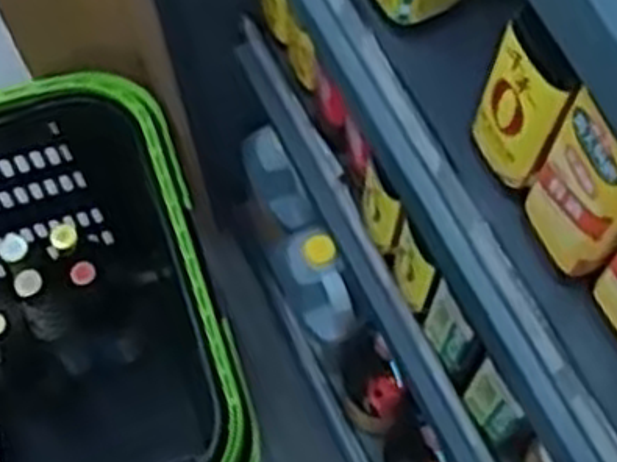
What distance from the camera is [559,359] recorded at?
2.093 feet

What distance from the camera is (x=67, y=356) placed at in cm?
139.1

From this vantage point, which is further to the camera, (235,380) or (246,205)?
(246,205)

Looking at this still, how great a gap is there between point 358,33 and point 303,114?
0.358 meters

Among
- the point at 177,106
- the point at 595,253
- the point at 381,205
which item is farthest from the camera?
the point at 177,106

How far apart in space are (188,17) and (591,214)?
696 mm

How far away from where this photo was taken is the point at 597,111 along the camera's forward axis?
0.554 meters

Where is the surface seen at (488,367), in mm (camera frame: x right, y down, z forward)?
(142, 108, 865)

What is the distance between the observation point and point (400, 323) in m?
1.025

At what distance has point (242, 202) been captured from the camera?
142.7 cm

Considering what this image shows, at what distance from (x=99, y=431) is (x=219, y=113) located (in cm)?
43.9

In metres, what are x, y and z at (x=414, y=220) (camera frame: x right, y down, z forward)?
(0.080, -0.008, 0.828)

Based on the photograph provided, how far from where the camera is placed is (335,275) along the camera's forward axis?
1.216m

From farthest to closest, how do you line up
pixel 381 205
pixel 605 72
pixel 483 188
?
1. pixel 381 205
2. pixel 483 188
3. pixel 605 72

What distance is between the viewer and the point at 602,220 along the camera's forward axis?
584 mm

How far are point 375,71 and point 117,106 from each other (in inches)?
21.99

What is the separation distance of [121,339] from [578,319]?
834 millimetres

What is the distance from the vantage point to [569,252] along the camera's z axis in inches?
25.03

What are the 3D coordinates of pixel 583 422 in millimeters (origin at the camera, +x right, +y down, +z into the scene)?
(159, 111, 633)

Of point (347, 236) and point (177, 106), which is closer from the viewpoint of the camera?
point (347, 236)

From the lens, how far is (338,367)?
129.8 centimetres

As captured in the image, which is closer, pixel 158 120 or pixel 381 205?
pixel 381 205

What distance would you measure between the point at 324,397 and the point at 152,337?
0.237m
